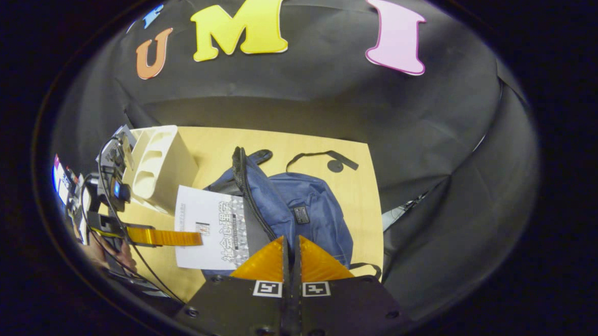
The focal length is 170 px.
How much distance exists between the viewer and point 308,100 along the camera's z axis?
494 mm

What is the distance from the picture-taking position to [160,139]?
1.268 feet

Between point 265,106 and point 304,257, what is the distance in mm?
560

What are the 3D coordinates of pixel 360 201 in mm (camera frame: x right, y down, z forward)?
(189, 111, 475)

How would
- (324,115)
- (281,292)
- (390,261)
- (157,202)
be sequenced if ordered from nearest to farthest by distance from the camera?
(281,292) < (157,202) < (324,115) < (390,261)

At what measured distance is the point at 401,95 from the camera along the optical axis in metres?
0.392

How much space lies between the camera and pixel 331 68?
379 mm

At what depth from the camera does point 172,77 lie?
444 millimetres

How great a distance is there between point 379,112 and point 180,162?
64.5 centimetres

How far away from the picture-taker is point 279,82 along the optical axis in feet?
1.486

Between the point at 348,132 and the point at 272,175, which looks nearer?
the point at 272,175

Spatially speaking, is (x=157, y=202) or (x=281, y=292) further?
(x=157, y=202)

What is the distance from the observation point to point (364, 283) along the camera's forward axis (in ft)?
0.203

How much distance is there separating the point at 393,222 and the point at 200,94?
141.0 centimetres

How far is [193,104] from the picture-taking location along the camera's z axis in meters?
0.575

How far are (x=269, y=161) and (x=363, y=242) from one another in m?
0.411

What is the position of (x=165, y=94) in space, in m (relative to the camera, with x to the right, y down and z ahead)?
(-0.606, -0.406, 0.513)

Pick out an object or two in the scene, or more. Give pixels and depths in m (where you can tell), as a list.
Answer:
- bookshelf (158, 166): 0.320 m
- schoolbag (308, 214): 0.382 m
- book (209, 230)
- table (283, 143): 0.623 m
